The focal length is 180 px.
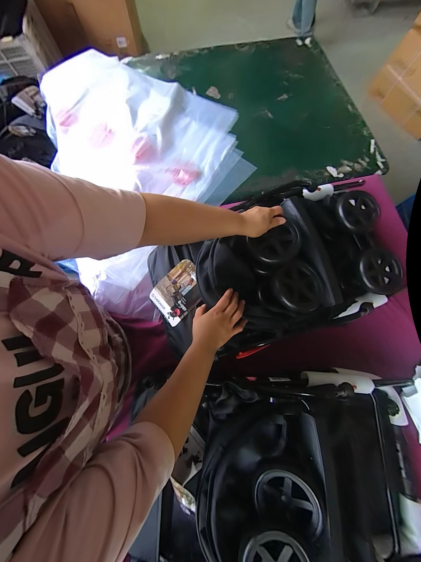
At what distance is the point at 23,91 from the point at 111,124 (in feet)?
1.930

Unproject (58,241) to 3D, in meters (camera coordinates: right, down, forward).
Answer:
(-0.178, -0.046, 0.213)

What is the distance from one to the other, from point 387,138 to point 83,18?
2.421 m

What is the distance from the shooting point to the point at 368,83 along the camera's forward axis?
1.394 meters

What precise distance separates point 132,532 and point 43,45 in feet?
7.730

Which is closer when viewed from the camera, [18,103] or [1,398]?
[1,398]

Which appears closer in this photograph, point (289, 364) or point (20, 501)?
point (20, 501)

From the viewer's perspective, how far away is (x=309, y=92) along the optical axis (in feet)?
2.522

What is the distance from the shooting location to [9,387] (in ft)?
0.519

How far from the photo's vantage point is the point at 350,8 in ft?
4.776

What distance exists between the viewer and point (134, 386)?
0.542 meters

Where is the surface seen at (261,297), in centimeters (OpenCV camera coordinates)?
(14.4, 4.7, 51.8)

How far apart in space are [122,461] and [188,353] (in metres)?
0.184

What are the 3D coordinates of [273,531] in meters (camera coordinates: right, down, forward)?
(0.115, 0.461, 0.334)

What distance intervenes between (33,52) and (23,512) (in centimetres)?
211.1

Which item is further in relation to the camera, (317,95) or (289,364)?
(317,95)

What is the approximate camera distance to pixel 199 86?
0.821 meters

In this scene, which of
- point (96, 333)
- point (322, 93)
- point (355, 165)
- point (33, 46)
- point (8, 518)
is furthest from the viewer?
point (33, 46)

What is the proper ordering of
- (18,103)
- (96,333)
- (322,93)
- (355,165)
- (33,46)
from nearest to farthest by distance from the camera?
(96,333)
(355,165)
(322,93)
(18,103)
(33,46)

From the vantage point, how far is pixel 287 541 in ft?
1.061

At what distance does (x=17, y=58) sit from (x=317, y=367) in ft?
7.425

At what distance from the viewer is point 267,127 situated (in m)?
0.763

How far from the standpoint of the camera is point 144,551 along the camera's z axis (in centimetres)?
43.5
